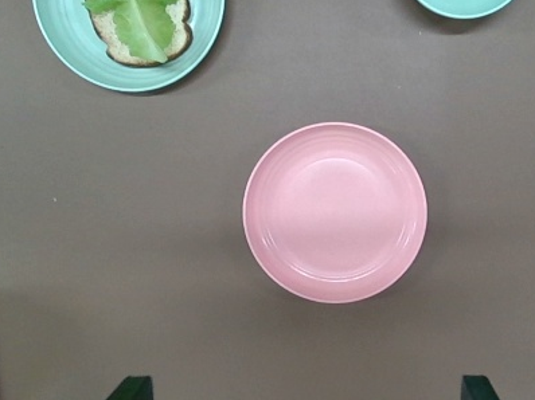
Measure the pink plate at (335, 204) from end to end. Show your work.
True size ≈ 19.5 cm
Edges: (243, 212), (426, 212)
Size in the image = 426 − 243 = 183 px
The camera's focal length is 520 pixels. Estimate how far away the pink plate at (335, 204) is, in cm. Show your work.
Distance from the camera = focal length × true size / size in the image = 520 × 19.5 / 183 = 55.4 cm
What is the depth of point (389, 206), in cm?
57.4
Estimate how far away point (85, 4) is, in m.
0.533
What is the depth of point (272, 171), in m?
0.565
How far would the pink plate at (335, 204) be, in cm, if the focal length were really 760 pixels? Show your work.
Distance from the camera = focal length × true size / size in the image = 760 × 19.5 / 183 = 81.0 cm
